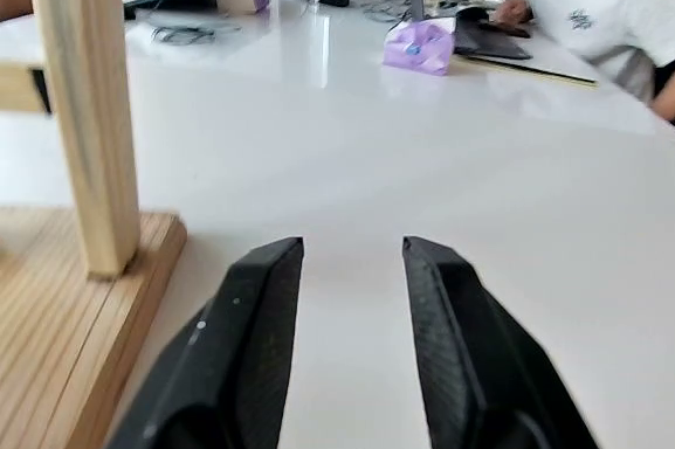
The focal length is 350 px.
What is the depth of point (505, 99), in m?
0.56
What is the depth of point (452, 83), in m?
0.59
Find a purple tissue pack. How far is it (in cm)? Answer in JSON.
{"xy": [419, 46], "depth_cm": 60.7}
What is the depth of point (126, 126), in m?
0.18
